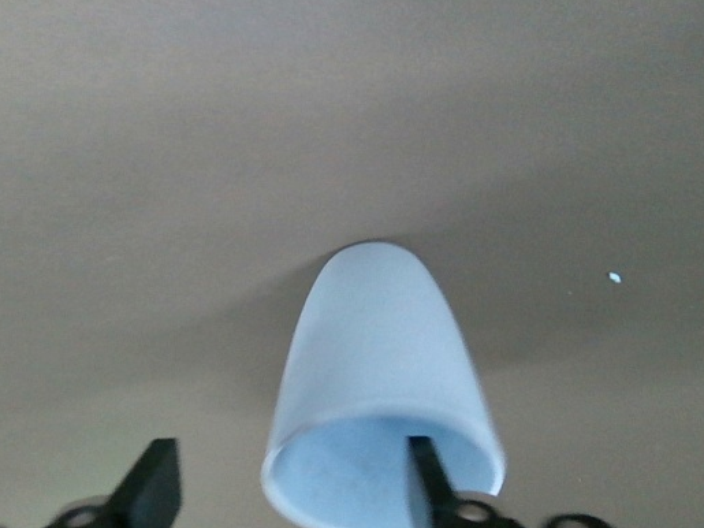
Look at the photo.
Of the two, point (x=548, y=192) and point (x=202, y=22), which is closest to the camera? Closer: point (x=202, y=22)
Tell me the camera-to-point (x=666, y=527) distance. Approximately 383 mm.
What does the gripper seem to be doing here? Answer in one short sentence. It seems to be picking up or putting down a pale blue cup by its rim.
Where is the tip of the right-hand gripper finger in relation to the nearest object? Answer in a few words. At the mouth of the cup
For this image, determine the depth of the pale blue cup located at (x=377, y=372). Approximately 171 mm.
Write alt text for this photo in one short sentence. A pale blue cup lies on a plain greyish surface with black gripper fingers at its open end.
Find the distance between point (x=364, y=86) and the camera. It's about 206 mm away.
